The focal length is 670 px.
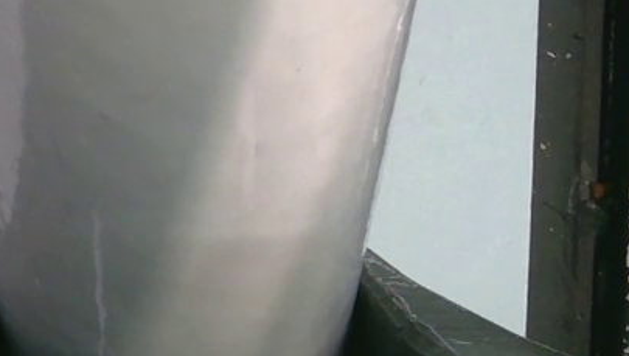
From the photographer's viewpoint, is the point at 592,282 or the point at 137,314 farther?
the point at 592,282

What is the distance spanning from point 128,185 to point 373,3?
0.03 metres

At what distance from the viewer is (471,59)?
31.9cm

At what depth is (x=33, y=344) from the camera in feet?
0.30

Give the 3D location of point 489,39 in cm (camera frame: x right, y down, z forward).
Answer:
(7.7, -6.2, 31.9)

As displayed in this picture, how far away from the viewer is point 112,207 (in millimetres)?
71

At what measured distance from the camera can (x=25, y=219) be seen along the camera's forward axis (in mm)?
76

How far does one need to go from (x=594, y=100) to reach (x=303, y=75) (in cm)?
28.3

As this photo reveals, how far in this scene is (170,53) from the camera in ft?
0.20

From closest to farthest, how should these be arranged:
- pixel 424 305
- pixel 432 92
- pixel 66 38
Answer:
pixel 66 38 < pixel 424 305 < pixel 432 92

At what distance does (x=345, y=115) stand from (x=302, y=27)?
0.01 metres

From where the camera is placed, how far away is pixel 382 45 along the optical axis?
0.246 feet

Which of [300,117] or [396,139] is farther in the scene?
[396,139]

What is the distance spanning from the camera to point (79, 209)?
0.07 meters

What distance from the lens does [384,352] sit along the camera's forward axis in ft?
0.34

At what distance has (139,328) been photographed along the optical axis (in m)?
0.08

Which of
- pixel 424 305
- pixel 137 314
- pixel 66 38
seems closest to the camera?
pixel 66 38

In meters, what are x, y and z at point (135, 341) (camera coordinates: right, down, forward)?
(-0.023, 0.021, 0.084)

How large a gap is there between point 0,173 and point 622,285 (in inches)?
12.05

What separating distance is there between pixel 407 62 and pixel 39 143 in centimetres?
26.5

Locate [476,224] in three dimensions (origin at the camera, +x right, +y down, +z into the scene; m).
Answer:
(0.071, 0.021, 0.322)

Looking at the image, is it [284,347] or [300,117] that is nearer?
[300,117]

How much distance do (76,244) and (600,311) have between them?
0.978ft
